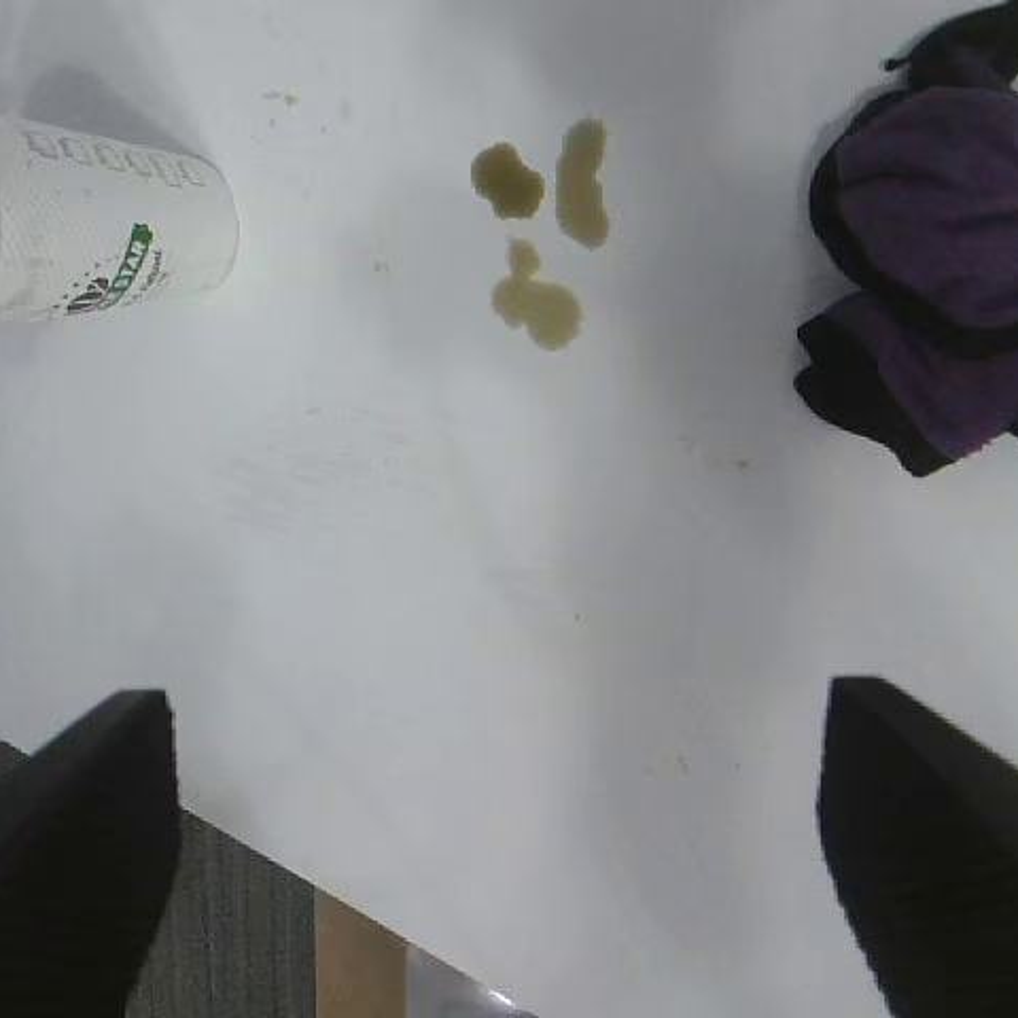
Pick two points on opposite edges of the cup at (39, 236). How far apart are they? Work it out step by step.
Physical size ≈ 6.9 cm
Edges: (19, 321), (66, 130)
Size in pixels = √((66 - 19)² + (321 - 130)²) = 197 px
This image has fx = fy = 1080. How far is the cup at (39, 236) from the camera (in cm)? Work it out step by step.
Distance from the camera = focal length × physical size / size in pixels = 1080 × 6.9 / 197 = 37.8 cm
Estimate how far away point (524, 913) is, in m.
0.406
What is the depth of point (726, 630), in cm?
34.1
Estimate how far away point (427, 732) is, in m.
0.422
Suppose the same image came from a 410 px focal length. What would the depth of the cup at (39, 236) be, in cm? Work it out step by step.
Distance from the camera = focal length × physical size / size in pixels = 410 × 6.9 / 197 = 14.4 cm
